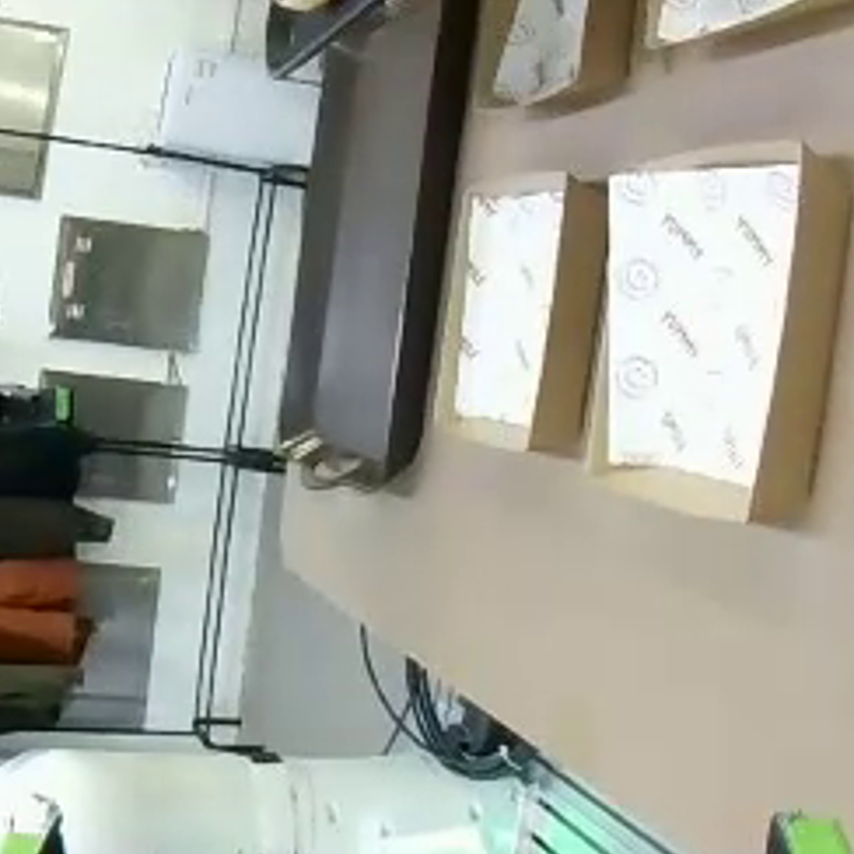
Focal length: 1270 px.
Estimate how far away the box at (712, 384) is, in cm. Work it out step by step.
Actual span ≈ 15.5 cm
Endpoints: (700, 517), (734, 148)
Apparent span = √((734 - 700)² + (517 - 148)²) = 371 px
Depth = focal length × actual span / apparent span = 1270 × 15.5 / 371 = 53.1 cm
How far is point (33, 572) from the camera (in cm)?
400.3
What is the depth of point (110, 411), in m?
4.29
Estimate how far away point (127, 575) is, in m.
4.37
